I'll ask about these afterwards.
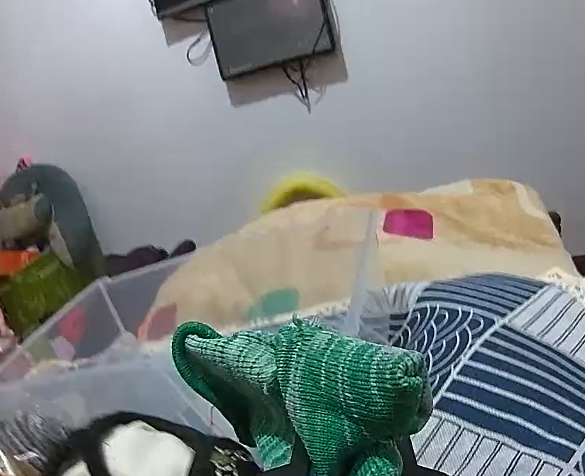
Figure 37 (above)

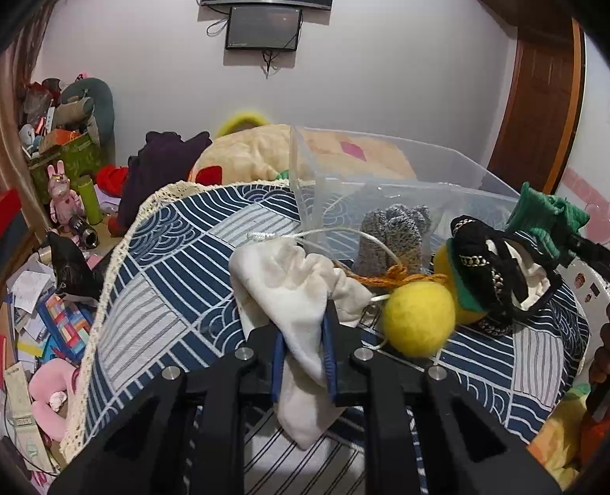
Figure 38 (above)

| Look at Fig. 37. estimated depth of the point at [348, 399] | 0.09 m |
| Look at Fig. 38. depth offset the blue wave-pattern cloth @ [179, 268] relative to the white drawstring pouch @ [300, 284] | 0.06 m |
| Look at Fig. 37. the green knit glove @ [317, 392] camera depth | 0.09 m |
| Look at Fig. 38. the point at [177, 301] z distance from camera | 0.15 m |
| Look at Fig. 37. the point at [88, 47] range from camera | 1.51 m |
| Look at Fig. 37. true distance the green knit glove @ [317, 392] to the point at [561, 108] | 1.61 m |
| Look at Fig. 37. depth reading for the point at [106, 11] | 1.45 m |
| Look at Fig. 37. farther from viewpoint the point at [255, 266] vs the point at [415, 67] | the point at [415, 67] |
